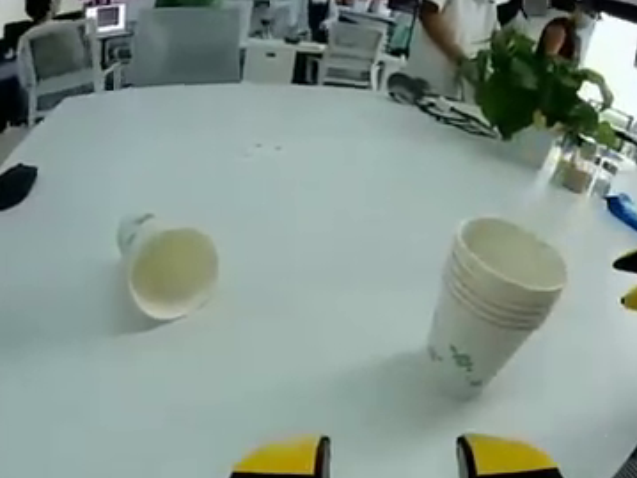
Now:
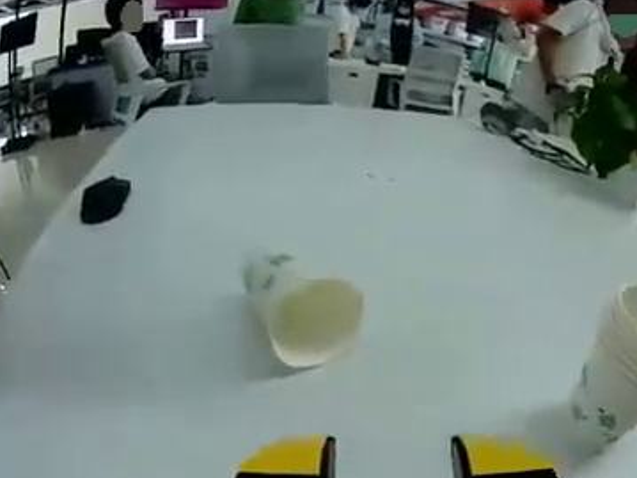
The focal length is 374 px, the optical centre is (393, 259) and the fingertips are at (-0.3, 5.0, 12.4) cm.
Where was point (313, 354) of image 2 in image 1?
[175, 306]
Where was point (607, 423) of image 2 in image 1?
[464, 364]
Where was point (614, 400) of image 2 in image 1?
[467, 339]
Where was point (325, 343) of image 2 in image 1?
[185, 294]
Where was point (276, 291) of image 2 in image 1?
[134, 247]
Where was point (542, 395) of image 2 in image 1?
[401, 339]
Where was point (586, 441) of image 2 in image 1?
[451, 385]
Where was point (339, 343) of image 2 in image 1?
[198, 294]
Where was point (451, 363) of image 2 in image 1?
[312, 311]
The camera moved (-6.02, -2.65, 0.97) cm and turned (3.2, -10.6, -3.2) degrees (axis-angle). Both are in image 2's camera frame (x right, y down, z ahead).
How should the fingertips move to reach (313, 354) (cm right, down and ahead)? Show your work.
Match in image 1: (175, 306)
Lens distortion: too large to triangulate
Depth by eye ≈ 26.2 cm
Right of the camera ≈ -5.8 cm
Down from the camera ≈ 6.9 cm
Offset = (right, down, depth) - fingertips = (-5.8, 6.9, 26.2) - (-0.3, 5.0, 12.4) = (-5.5, 1.9, 13.8) cm
Between the fingers? no
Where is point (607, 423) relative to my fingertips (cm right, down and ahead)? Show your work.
Match in image 1: (464, 364)
Lens distortion: too large to triangulate
Depth by eye ≈ 20.2 cm
Right of the camera ≈ 14.3 cm
Down from the camera ≈ 11.0 cm
Offset = (right, down, depth) - fingertips = (14.3, 11.0, 20.2) - (-0.3, 5.0, 12.4) = (14.6, 6.0, 7.8) cm
Between the fingers? no
